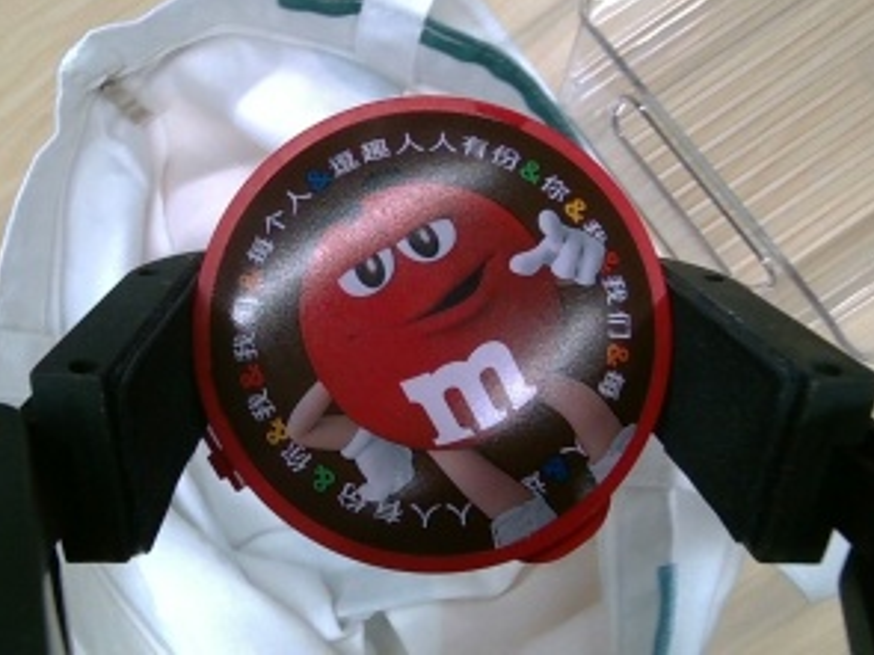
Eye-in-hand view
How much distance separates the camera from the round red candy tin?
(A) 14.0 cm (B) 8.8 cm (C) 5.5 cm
(B)
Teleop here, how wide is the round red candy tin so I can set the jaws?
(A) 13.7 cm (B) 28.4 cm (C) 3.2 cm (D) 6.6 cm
(D)
